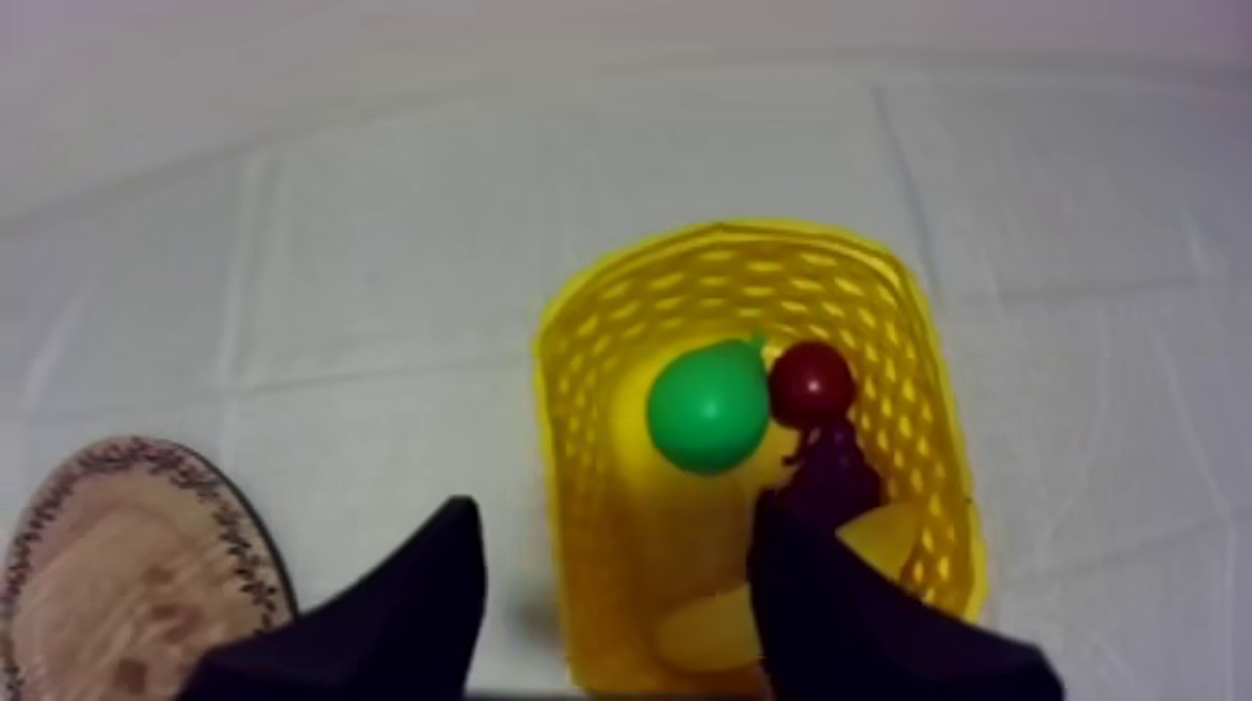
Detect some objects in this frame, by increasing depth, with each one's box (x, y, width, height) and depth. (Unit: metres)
yellow toy banana: [654, 502, 266, 169], 0.330 m
green toy fruit: [646, 339, 123, 136], 0.340 m
purple toy grapes: [779, 419, 104, 114], 0.343 m
red toy fruit: [768, 341, 87, 90], 0.358 m
yellow plastic basket: [537, 220, 449, 474], 0.373 m
round patterned plate: [0, 436, 296, 265], 0.384 m

